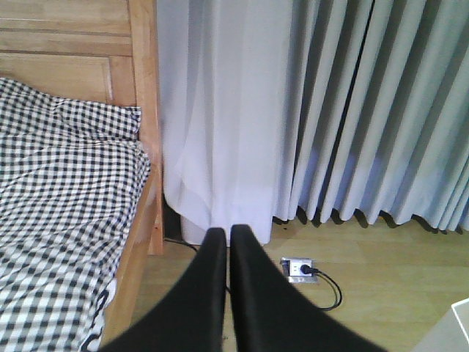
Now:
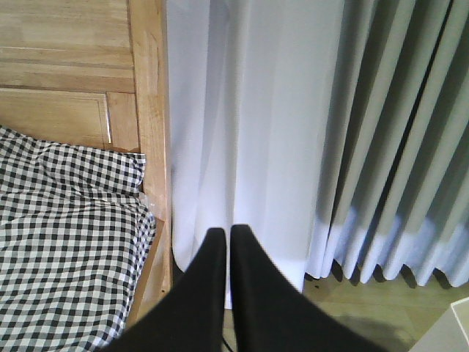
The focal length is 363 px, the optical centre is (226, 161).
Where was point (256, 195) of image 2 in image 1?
[230, 143]
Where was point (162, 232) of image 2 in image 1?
[154, 175]
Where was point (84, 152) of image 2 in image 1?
[91, 105]
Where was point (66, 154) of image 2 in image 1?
[77, 106]
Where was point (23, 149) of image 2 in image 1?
[43, 103]
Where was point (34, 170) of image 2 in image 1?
[54, 117]
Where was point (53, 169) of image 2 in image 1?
[68, 118]
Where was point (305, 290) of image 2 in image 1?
[274, 231]
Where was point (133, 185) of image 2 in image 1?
[131, 132]
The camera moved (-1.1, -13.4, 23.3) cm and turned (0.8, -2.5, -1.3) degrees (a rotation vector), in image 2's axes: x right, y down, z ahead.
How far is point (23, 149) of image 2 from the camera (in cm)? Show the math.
Same point in image 1: (43, 103)
Lens distortion: small
With the camera's turn undone = (43, 103) rotated by (-0.8, 2.5, 1.3) degrees = (64, 105)
Disparity in y = 105 - 149 = -44 px
Pixels from centre = 105 - 161 = -56 px
Depth = (focal length · move down - pixels from centre · move ahead) / disparity = (363 · (-13.4) - (-56) · 23.3) / (-44) = (-4864.2 - (-1304.8)) / (-44) = -3559.4 / (-44) = 80.9 cm
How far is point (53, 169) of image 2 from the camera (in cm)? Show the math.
Same point in image 1: (68, 118)
Lens distortion: small
With the camera's turn undone = (68, 118) rotated by (-0.8, 2.5, 1.3) degrees = (88, 121)
Disparity in y = 121 - 169 = -48 px
Pixels from centre = 121 - 161 = -40 px
Depth = (focal length · move down - pixels from centre · move ahead) / disparity = (363 · (-13.4) - (-40) · 23.3) / (-48) = (-4864.2 - (-932)) / (-48) = -3932.2 / (-48) = 81.9 cm
